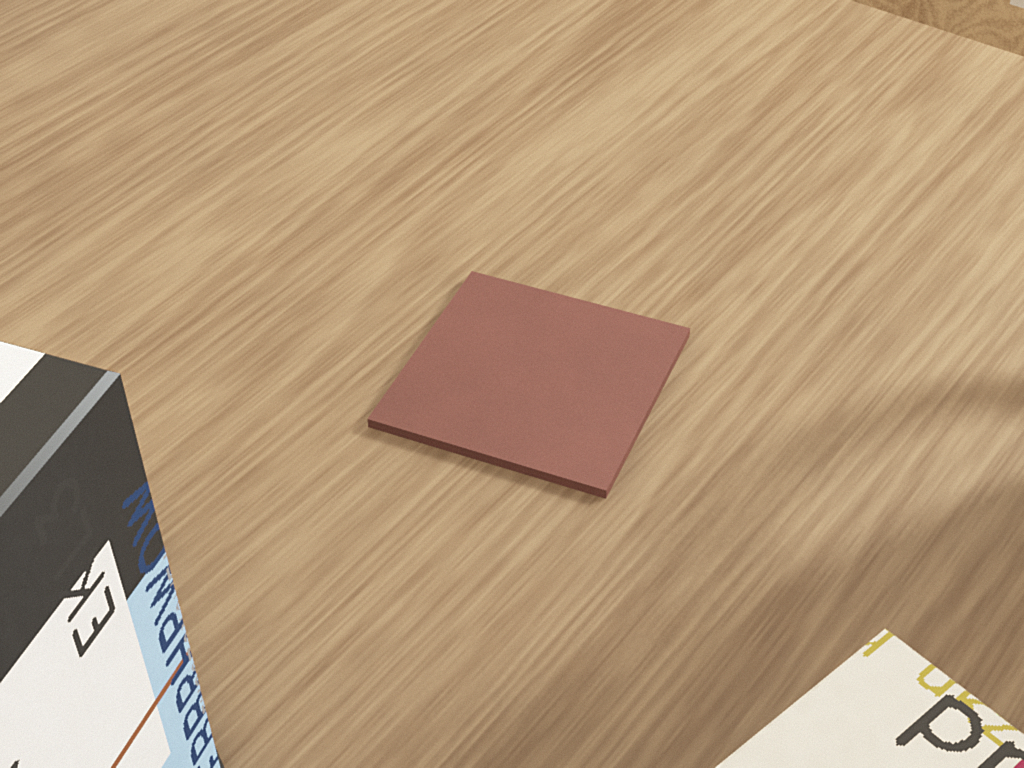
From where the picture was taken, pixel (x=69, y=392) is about 146 mm away.
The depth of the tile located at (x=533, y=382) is 343 mm.
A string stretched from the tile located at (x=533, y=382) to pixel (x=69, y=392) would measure 202 mm.
